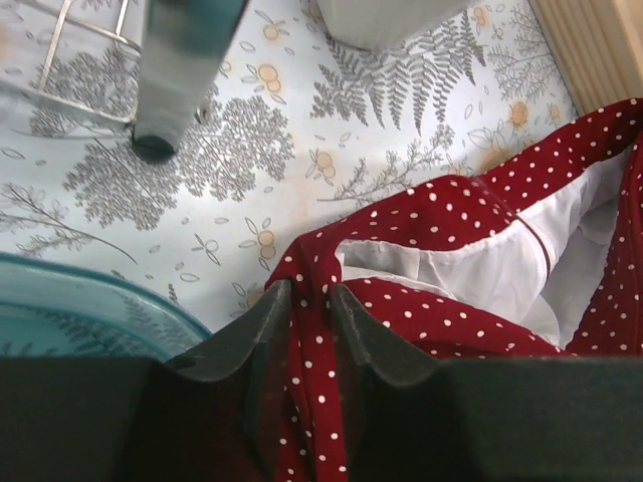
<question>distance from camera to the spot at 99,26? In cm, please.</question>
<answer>~19.1 centimetres.</answer>
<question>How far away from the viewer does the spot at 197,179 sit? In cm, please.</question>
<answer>~21.3 centimetres.</answer>
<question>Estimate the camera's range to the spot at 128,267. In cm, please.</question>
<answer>~20.0 centimetres.</answer>
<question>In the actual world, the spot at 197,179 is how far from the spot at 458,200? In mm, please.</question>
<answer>~145 millimetres.</answer>
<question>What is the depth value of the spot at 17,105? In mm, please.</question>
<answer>~179 millimetres.</answer>
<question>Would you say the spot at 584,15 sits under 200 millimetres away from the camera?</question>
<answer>No.</answer>
